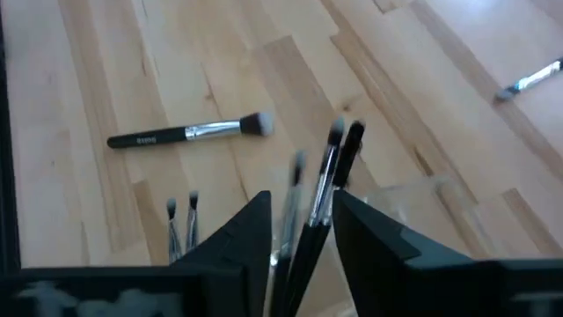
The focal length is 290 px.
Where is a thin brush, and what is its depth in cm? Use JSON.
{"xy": [174, 247], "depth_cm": 21.4}
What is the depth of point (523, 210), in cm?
19.9
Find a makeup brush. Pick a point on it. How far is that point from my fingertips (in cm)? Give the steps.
Where the fingertips would meet: at (307, 205), depth ≈ 10.9 cm
Makeup brush: at (255, 124), depth ≈ 23.1 cm
Forward = object depth - fingertip depth = 23.1 - 10.9 = 12.2 cm
Right of the fingertips ≈ -3.0 cm
Down from the fingertips ≈ -4.4 cm
Distance = √(forward² + right² + down²) = √(12.2² + (-3.0)² + (-4.4)²) = 13.3 cm
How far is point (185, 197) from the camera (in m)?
0.23
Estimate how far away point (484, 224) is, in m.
0.20
